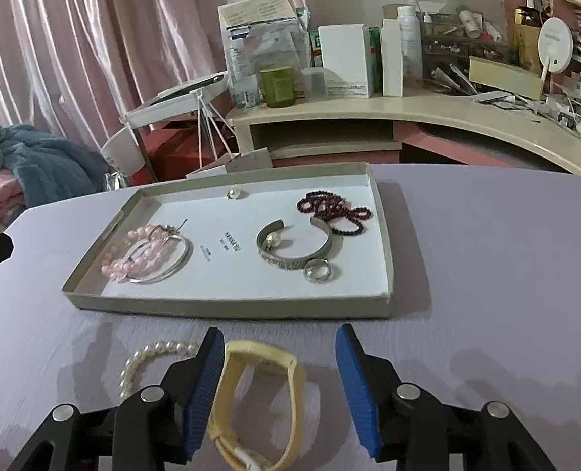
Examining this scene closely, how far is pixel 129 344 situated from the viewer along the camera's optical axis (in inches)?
8.69

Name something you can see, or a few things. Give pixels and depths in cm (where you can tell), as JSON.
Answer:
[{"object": "silver hoop", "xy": [177, 263]}, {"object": "ring", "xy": [315, 272]}, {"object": "white pearl bracelet", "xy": [150, 357]}, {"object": "yellow watch band", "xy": [266, 412]}, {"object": "silver cuff", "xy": [297, 251], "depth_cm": 27.8}, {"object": "cluttered curved desk", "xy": [433, 114], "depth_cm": 57.8}]

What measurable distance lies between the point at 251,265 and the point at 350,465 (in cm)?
18.3

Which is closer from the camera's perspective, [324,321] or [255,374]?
[255,374]

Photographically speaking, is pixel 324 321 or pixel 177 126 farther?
pixel 177 126

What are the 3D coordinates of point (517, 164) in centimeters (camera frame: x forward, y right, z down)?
(49.0, 45.2, -14.9)

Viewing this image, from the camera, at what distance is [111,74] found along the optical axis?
2.834ft

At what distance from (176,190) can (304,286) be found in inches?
9.21

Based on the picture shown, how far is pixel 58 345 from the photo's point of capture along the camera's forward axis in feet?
0.737

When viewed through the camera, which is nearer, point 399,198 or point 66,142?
point 399,198

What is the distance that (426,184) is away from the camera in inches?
13.28

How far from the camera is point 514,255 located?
0.231 metres

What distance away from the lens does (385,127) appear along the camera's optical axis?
0.730 metres

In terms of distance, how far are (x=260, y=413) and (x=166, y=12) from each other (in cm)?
110.4

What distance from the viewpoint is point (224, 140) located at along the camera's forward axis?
70.3cm

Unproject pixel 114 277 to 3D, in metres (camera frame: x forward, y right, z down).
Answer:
(0.284, -0.182, 0.042)

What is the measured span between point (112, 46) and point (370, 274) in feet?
3.671

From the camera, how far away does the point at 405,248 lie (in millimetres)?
261
